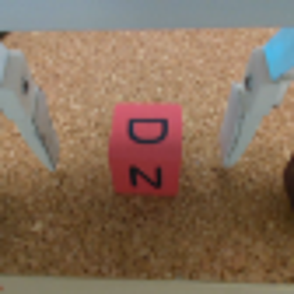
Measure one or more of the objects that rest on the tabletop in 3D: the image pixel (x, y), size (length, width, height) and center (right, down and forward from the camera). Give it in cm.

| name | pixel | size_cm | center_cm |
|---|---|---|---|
| red letter block | [145, 141] | [3.5, 3.4, 3.6] | [0.0, 0.3, 19.2] |

